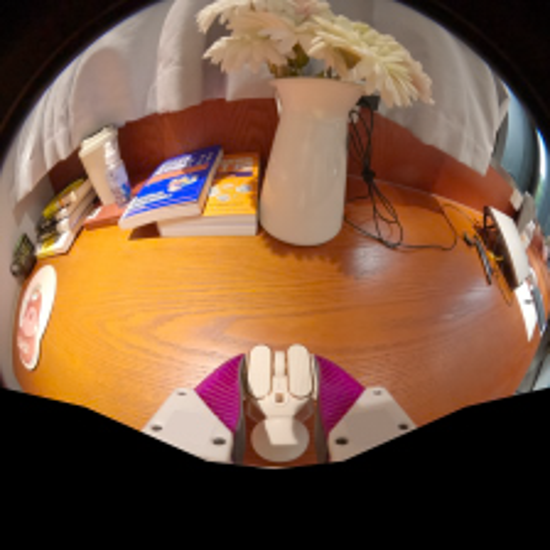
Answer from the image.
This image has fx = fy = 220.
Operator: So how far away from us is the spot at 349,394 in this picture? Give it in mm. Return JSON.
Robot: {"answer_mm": 95}
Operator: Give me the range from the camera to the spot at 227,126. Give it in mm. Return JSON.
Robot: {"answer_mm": 344}
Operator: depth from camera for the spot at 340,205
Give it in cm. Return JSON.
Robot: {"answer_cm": 26.6}
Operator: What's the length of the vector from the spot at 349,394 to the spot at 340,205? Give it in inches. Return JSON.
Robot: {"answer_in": 9.2}
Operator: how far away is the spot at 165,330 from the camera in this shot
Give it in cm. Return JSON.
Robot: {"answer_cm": 21.4}
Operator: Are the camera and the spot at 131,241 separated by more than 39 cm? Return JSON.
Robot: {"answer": false}
